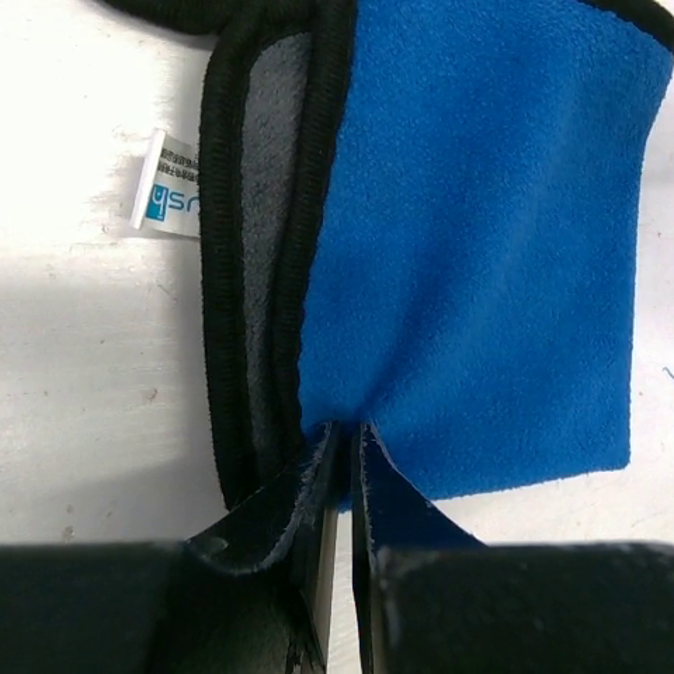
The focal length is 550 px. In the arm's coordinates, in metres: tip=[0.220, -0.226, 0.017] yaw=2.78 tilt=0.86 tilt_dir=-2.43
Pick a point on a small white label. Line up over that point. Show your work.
Small white label: at (164, 207)
Spot straight below the gripper: (331, 423)
Offset right in the image: about -0.043 m
Offset up in the image: about 0.057 m
Image right, in the arm's axes = (cos(yaw), sin(yaw)) = (cos(2.78), sin(2.78)) = (-0.935, 0.354)
Image up, in the arm's axes = (-sin(yaw), cos(yaw)) = (-0.354, -0.935)
Move = offset right * image right + offset up * image up = -0.043 * (-0.935, 0.354) + 0.057 * (-0.354, -0.935) = (0.020, -0.069) m
Target = tip + move = (0.220, -0.226) + (0.020, -0.069) = (0.240, -0.295) m
Length of the move = sqrt(0.020^2 + (-0.069)^2) = 0.072 m
Lined up already (within 0.02 m)? 0.072 >= 0.02, so no
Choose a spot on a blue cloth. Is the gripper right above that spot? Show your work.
Blue cloth: at (468, 329)
Spot straight below the gripper: (331, 423)
Offset right in the image: about 0.038 m
Offset up in the image: about 0.026 m
Image right, in the arm's axes = (cos(yaw), sin(yaw)) = (cos(2.78), sin(2.78)) = (-0.935, 0.354)
Image up, in the arm's axes = (-sin(yaw), cos(yaw)) = (-0.354, -0.935)
Move = offset right * image right + offset up * image up = 0.038 * (-0.935, 0.354) + 0.026 * (-0.354, -0.935) = (-0.045, -0.011) m
Target = tip + move = (0.220, -0.226) + (-0.045, -0.011) = (0.175, -0.237) m
Length of the move = sqrt((-0.045)^2 + (-0.011)^2) = 0.046 m
Lined up (within 0.02 m)? 0.046 >= 0.02, so no
